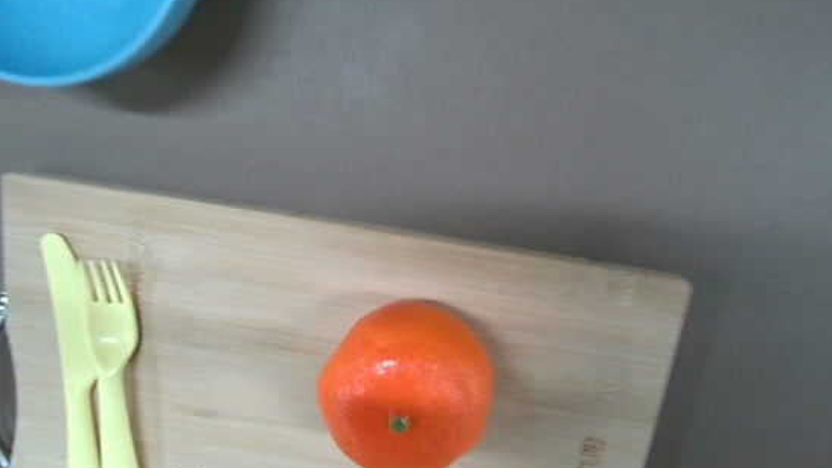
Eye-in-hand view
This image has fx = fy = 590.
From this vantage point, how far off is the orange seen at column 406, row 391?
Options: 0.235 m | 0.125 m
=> 0.235 m
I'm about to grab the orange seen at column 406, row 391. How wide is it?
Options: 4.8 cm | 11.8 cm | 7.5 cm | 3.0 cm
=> 7.5 cm
